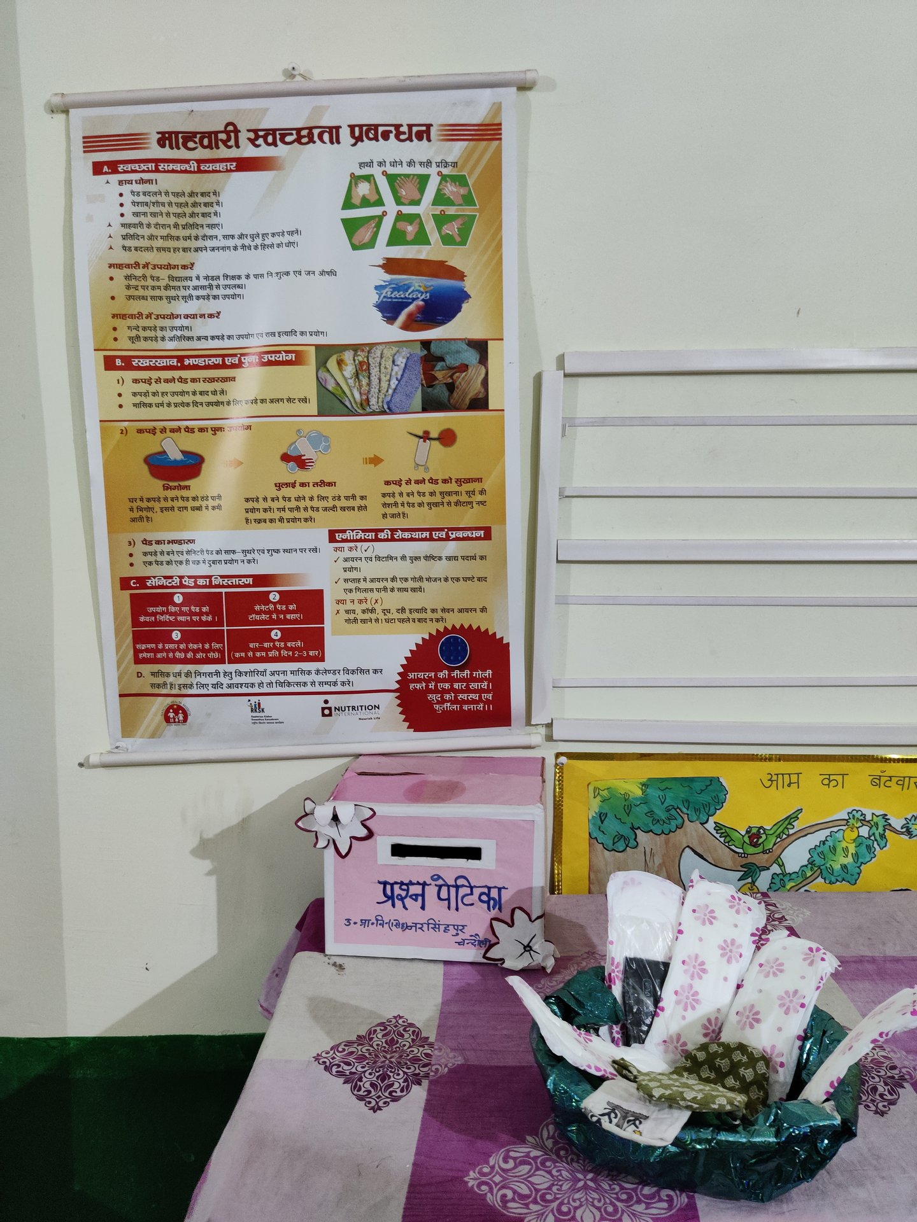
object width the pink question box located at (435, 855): 0.27 m
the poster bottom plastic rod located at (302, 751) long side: 0.64 m
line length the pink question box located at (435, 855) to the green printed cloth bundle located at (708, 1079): 0.40 m
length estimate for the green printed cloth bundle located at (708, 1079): 0.14 m
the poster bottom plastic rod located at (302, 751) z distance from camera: 1.58 m
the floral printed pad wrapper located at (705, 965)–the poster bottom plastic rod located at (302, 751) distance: 0.66 m
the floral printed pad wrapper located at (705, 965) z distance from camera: 1.16 m
